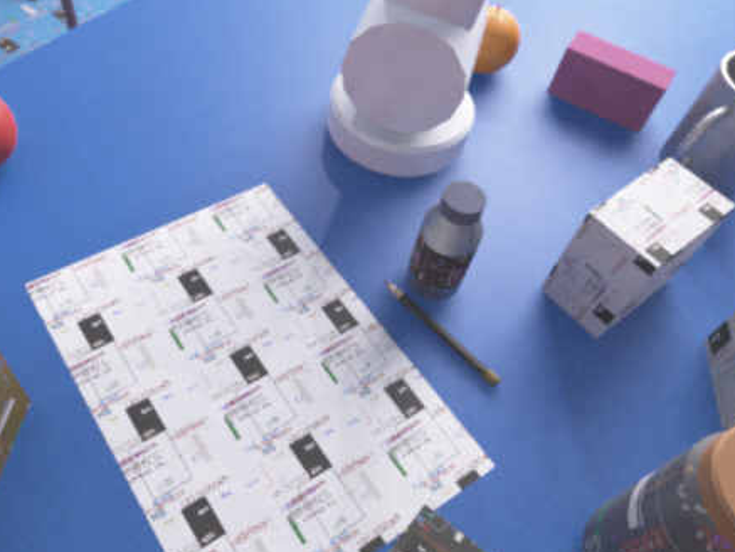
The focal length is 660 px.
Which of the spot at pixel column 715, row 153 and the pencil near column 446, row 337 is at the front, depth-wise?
pencil near column 446, row 337
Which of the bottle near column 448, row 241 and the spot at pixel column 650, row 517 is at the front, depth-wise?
spot at pixel column 650, row 517
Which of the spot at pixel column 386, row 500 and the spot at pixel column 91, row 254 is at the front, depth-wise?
spot at pixel column 386, row 500
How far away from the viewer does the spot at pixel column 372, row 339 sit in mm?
493
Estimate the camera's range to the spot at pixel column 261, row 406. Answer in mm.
447
